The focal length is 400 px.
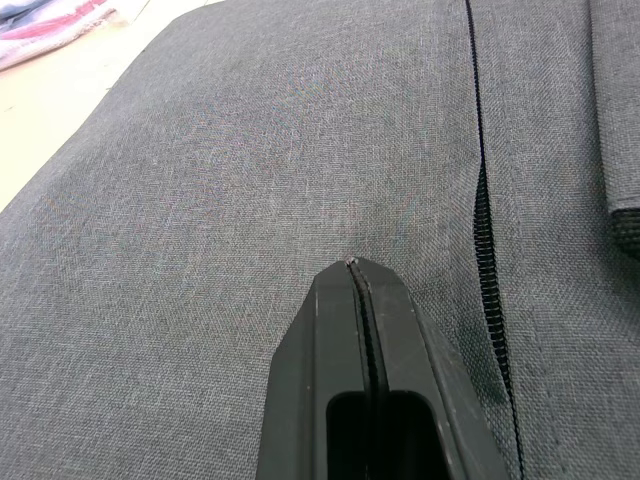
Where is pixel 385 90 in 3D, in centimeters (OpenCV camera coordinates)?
(2.3, -5.1, 13.6)

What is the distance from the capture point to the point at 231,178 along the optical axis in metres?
0.134

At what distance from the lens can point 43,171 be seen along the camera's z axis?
0.600ft

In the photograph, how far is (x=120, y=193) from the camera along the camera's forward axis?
148 mm

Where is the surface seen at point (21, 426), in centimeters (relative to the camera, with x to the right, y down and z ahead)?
(-8.0, 5.1, 10.5)

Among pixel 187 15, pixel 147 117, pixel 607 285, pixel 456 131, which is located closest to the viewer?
pixel 607 285

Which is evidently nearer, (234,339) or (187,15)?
(234,339)

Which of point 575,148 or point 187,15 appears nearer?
point 575,148

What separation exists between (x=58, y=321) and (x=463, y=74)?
15.3cm

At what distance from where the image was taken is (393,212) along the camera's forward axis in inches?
4.21

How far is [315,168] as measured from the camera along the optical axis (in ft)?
0.416

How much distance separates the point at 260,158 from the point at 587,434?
0.114 metres

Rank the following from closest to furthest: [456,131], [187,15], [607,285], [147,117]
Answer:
[607,285], [456,131], [147,117], [187,15]

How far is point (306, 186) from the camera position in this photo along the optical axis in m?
0.123

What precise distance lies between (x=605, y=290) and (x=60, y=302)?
153 millimetres

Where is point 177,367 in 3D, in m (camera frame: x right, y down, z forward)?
(-0.037, 0.033, 0.102)

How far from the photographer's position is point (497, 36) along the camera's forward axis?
0.136m

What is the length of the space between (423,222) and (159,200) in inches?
3.60

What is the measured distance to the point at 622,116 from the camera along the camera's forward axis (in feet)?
0.300

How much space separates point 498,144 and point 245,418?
94 millimetres

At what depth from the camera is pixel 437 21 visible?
15.1 cm

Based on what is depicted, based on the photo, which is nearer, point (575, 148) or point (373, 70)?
point (575, 148)

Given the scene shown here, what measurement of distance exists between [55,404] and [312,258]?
0.266 ft
